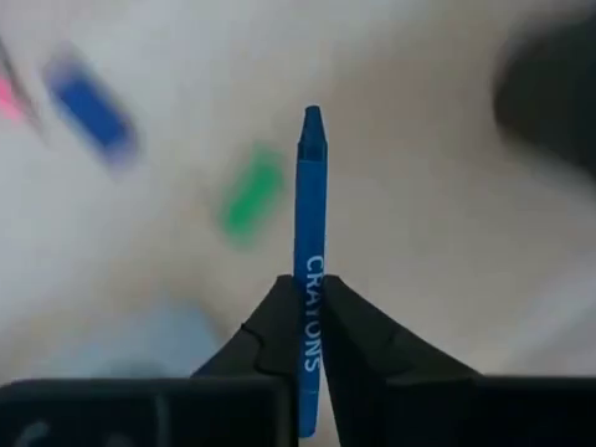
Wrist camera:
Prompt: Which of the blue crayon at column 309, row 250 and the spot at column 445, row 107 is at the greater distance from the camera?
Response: spot at column 445, row 107

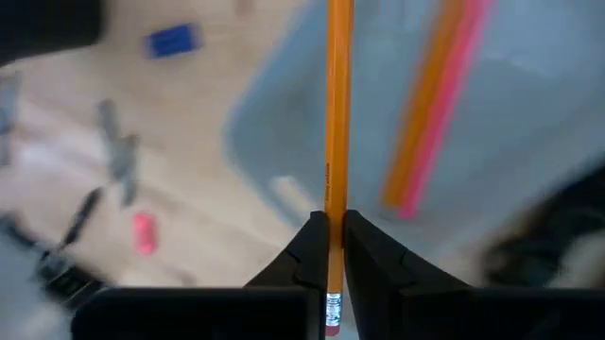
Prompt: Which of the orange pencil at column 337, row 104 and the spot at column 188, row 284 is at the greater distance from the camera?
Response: spot at column 188, row 284

